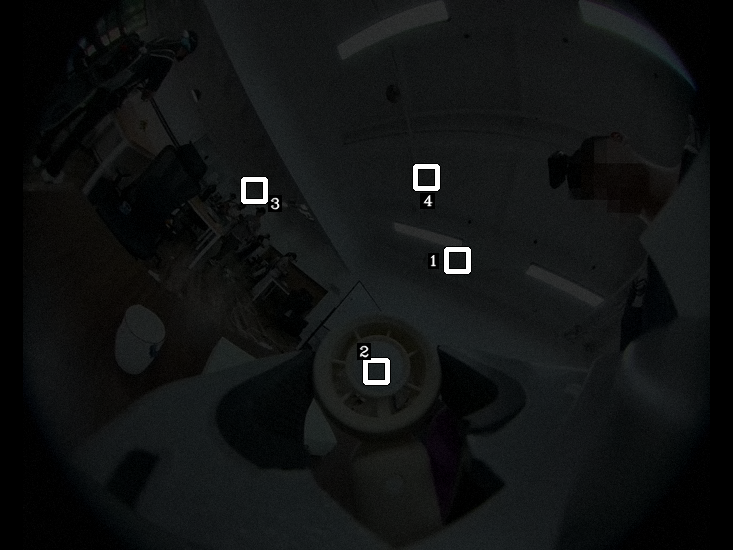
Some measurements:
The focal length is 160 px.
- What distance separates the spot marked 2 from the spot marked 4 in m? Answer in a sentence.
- The straight-line distance between the spot marked 2 and the spot marked 4 is 2.98 metres.
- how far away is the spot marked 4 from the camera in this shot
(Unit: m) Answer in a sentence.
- The z-distance from the camera to the spot marked 4 is 2.41 metres.
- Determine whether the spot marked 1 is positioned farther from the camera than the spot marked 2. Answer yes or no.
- Yes
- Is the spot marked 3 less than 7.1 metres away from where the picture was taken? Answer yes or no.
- Yes
